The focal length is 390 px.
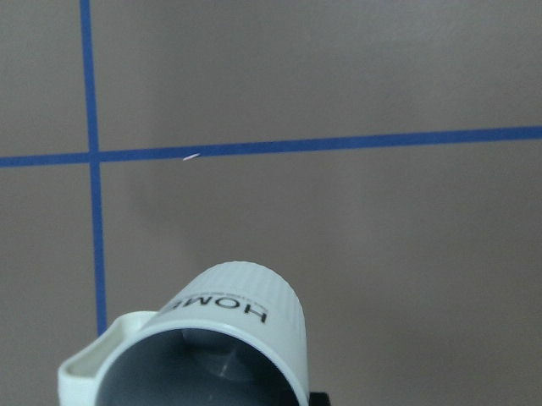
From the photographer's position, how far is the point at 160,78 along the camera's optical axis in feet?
1.127

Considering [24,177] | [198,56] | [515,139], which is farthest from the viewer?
[24,177]

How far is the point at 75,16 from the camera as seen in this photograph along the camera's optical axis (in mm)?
355

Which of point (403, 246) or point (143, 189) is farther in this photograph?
point (143, 189)

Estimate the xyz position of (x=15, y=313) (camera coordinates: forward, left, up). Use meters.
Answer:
(0.374, 0.246, -0.107)

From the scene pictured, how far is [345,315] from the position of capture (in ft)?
1.057

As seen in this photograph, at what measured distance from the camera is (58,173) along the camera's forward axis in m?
0.363

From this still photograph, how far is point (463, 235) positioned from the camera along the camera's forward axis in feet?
1.001

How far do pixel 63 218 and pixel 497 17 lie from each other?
40.2 cm

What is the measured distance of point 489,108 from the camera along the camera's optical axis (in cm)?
30.0

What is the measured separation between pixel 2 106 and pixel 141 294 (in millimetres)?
223

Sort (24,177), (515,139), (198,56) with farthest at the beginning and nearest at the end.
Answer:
(24,177) > (198,56) > (515,139)

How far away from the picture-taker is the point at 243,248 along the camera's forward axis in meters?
0.335

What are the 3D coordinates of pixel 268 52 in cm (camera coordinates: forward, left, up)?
(32.7, 0.3, 12.5)

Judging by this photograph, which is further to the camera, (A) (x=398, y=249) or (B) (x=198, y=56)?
(B) (x=198, y=56)

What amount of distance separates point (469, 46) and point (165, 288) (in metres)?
0.319

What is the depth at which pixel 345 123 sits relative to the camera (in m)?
0.318

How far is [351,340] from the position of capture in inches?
12.66

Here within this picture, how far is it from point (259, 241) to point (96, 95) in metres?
0.198

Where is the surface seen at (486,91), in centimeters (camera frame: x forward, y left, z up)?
(30.0, -16.4, 8.5)

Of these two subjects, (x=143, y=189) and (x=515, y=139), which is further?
(x=143, y=189)

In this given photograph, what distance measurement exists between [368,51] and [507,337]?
0.817 ft

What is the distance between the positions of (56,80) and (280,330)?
1.103ft
